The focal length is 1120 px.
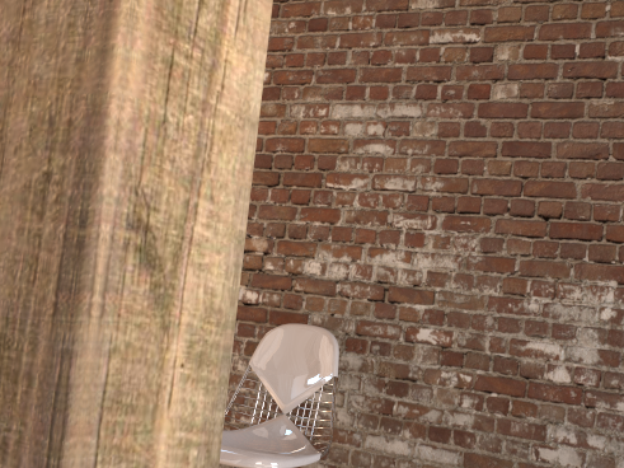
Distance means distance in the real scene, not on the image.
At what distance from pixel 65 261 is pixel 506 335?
270 cm

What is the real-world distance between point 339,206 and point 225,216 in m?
2.76

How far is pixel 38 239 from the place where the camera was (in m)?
1.28

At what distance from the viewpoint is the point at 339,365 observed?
410cm

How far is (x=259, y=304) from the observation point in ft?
14.2

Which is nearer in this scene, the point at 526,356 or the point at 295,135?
the point at 526,356

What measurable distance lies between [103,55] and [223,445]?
2.53 m

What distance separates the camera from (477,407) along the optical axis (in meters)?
3.79

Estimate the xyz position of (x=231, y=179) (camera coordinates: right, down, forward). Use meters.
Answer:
(-0.10, -0.07, 1.44)

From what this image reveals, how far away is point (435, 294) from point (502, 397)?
16.9 inches

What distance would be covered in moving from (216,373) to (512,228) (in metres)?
2.49

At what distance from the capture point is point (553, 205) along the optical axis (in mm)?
3725

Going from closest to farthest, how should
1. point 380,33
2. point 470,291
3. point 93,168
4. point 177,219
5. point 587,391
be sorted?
point 93,168 → point 177,219 → point 587,391 → point 470,291 → point 380,33

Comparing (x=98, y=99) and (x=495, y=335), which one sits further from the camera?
(x=495, y=335)

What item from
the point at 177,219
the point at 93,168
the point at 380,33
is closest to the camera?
the point at 93,168

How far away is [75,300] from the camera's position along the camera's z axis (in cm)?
124

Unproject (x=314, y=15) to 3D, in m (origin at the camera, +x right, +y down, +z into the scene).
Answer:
(0.01, -0.84, 4.34)

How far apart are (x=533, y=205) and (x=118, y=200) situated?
267cm

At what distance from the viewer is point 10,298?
1.30 metres

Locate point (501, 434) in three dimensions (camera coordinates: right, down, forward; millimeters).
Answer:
(634, 667, 3743)

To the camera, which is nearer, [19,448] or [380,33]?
[19,448]

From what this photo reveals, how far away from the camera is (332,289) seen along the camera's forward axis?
4.15 metres

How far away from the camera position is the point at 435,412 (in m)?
3.88
